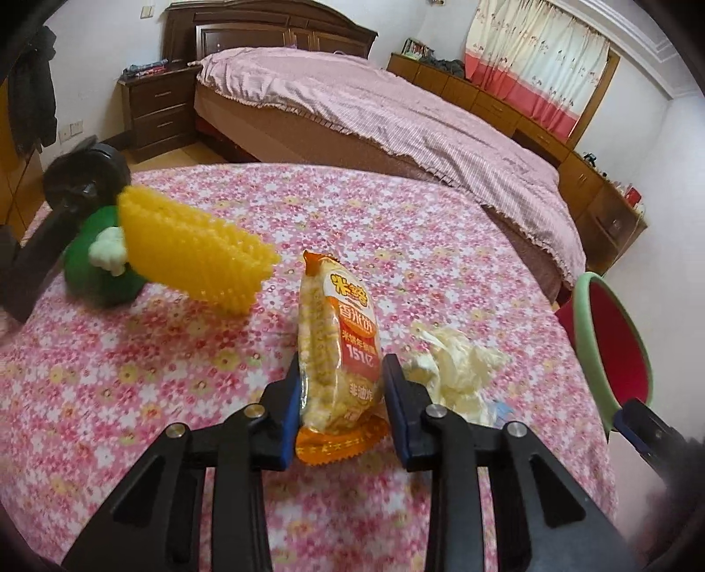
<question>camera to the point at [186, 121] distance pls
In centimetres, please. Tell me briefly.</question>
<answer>The distance between the lens and the point at [186, 121] is 110.9 cm.</answer>
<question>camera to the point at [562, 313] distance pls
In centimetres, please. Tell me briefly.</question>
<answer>The distance between the lens and the point at [562, 313] is 29.7 cm.</answer>
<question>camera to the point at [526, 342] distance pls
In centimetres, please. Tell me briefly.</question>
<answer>The distance between the lens and the point at [526, 342] is 19.7 cm.</answer>
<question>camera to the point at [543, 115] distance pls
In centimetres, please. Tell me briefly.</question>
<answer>The distance between the lens and the point at [543, 115] is 191.9 cm.</answer>
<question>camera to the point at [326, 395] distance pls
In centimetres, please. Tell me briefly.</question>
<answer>The distance between the lens and the point at [326, 395] is 9.2 cm.</answer>
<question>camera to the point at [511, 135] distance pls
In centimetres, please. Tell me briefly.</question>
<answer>The distance between the lens and the point at [511, 135] is 209.1 cm.</answer>
